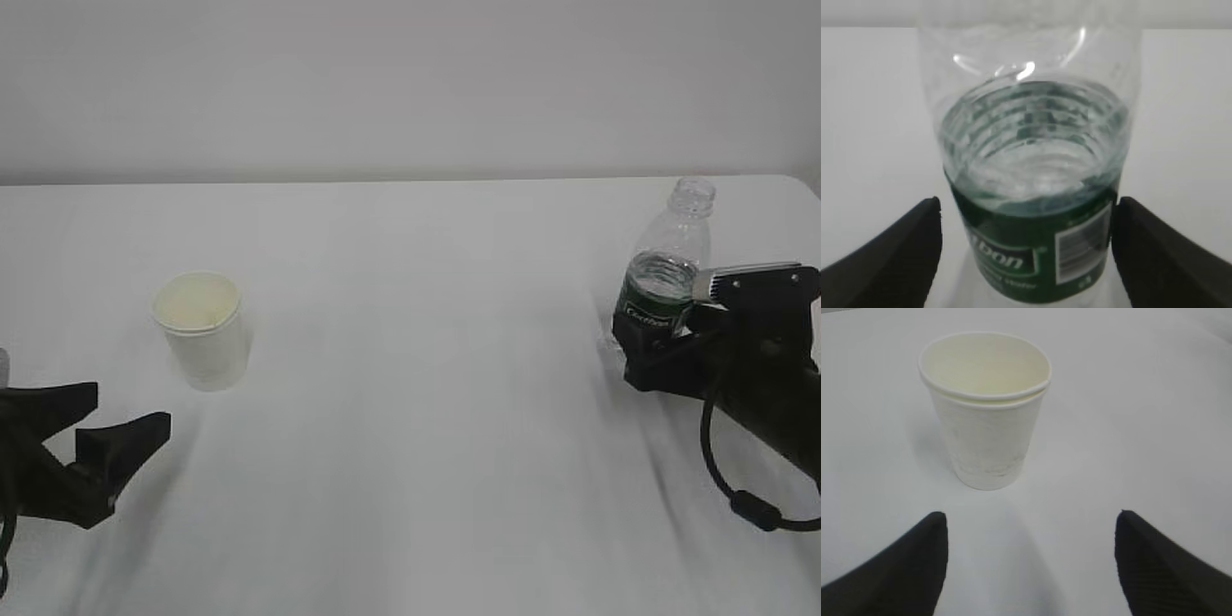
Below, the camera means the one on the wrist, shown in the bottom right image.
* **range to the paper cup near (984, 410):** 0.165m
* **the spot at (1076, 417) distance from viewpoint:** 0.291m
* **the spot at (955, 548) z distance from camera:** 0.196m
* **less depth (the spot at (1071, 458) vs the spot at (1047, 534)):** The spot at (1047, 534)
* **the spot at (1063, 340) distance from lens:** 0.390m
